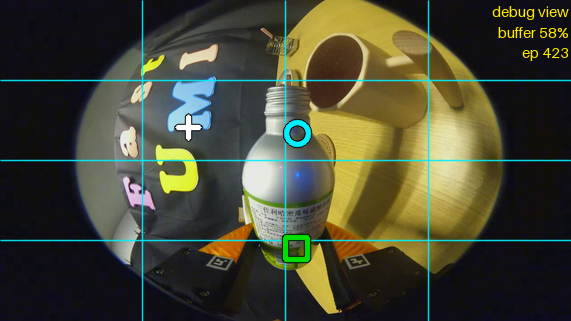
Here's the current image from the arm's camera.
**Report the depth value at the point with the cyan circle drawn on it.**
Around 8.5 cm

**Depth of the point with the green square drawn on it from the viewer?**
Around 10.2 cm

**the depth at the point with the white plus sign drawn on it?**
Around 61.9 cm

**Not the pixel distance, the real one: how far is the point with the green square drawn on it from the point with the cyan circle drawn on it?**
Around 10.1 cm

